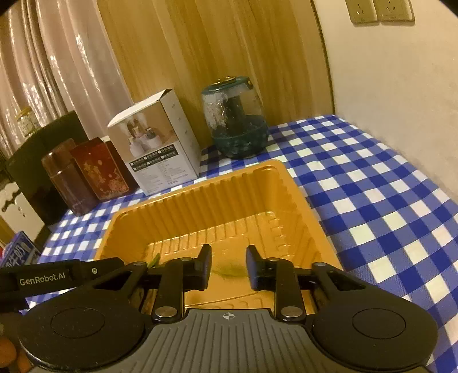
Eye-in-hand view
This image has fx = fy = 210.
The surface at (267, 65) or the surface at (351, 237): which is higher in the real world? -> The surface at (267, 65).
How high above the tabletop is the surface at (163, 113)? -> Roughly 5.9 inches.
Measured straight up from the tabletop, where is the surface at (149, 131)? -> Roughly 5.0 inches.
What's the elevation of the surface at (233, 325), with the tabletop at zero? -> Roughly 6.0 inches.
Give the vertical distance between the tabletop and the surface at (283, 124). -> Roughly 0.0 inches.
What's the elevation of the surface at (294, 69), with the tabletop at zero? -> Roughly 5.7 inches.
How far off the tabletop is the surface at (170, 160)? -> Roughly 2.2 inches.
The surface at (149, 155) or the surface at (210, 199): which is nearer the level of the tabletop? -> The surface at (210, 199).
